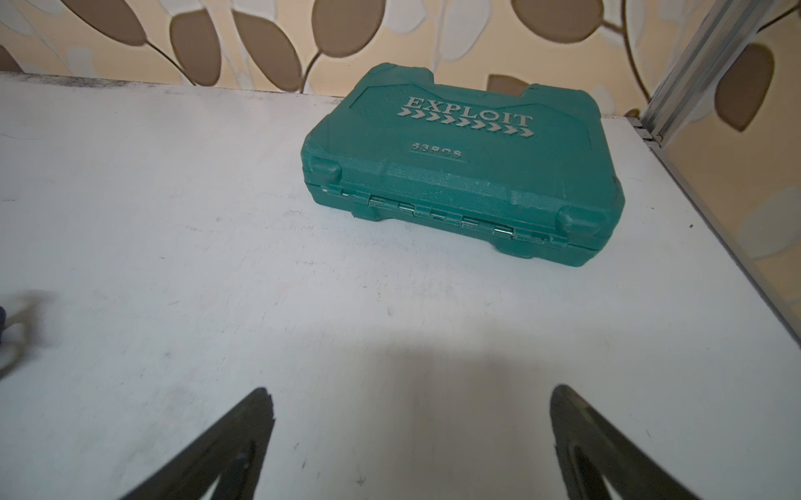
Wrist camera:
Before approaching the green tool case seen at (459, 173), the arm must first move 36 millimeters to the right and 41 millimeters up.
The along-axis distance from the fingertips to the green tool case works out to 140 millimeters.
